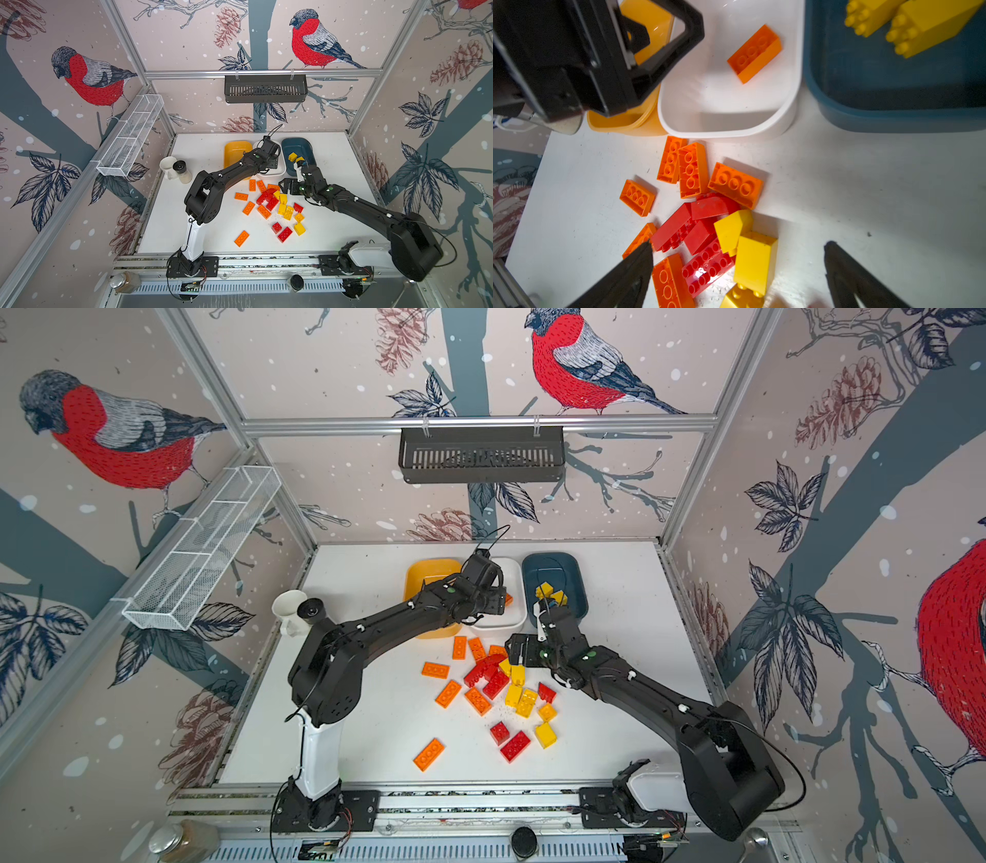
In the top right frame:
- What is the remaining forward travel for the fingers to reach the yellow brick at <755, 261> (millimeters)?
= 37
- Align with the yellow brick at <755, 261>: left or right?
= right
